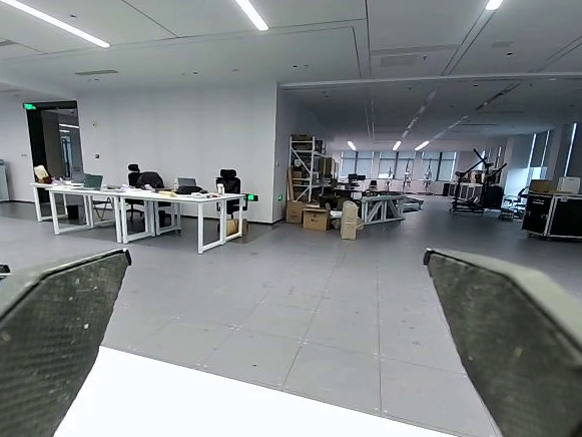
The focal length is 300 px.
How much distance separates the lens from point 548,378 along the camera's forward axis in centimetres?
6.3

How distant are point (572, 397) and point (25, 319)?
11.2cm

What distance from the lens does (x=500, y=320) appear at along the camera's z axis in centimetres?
7.2

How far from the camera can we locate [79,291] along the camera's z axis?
0.07 meters

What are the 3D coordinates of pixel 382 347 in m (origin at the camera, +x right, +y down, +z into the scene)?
(0.601, 0.851, 1.979)

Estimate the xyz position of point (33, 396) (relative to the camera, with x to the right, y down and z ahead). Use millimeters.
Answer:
(-59, 41, 64)

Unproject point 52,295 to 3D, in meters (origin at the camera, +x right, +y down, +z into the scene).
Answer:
(-0.055, 0.018, 0.067)

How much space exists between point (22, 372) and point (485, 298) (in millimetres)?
108

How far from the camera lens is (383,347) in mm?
1979

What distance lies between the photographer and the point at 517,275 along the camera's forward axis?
71mm

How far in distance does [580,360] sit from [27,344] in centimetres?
11.2

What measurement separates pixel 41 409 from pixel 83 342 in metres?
0.02

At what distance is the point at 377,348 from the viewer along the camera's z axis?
77.49 inches

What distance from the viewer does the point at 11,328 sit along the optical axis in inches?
2.31

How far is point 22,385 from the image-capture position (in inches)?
2.45

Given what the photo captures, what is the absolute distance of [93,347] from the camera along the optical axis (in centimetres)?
8.3

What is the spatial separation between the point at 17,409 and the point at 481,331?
110mm
